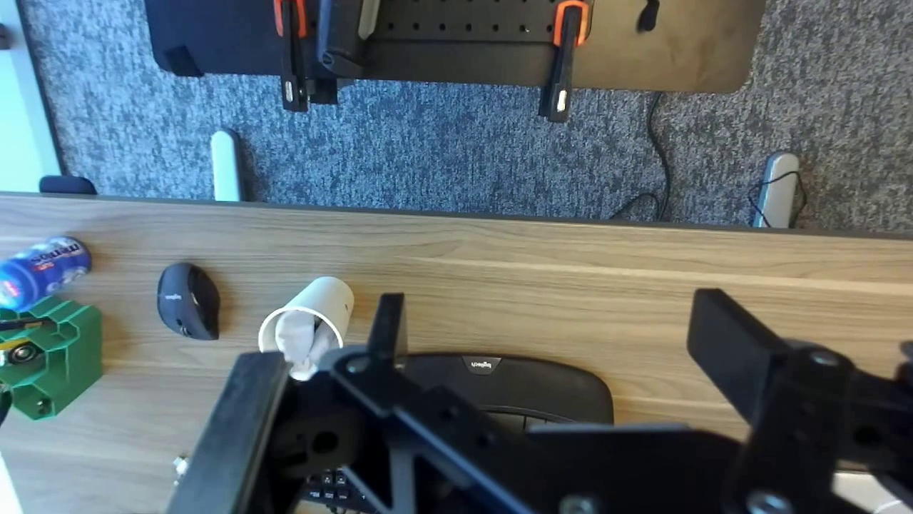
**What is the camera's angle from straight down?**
23°

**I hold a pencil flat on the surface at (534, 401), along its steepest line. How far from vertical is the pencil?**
70°

